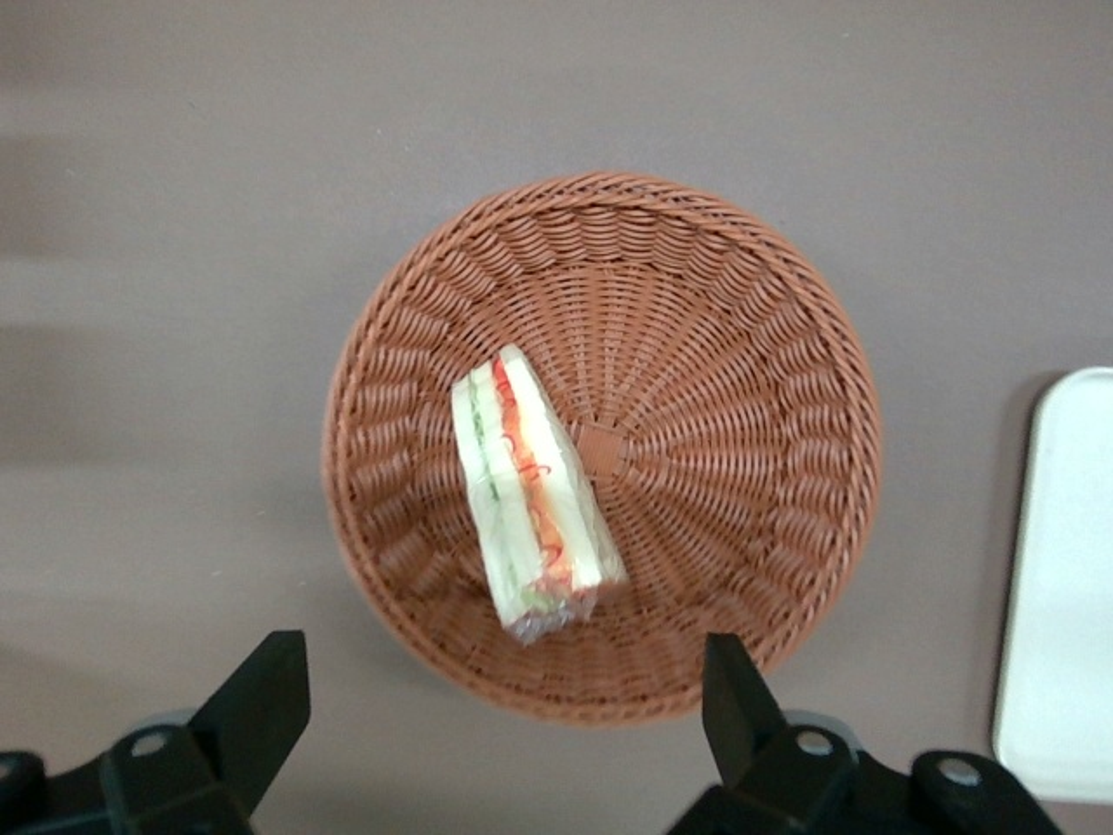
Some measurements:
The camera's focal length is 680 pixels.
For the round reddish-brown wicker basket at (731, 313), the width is 28.9 centimeters.
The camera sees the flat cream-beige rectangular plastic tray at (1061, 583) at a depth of 41.1 centimeters.
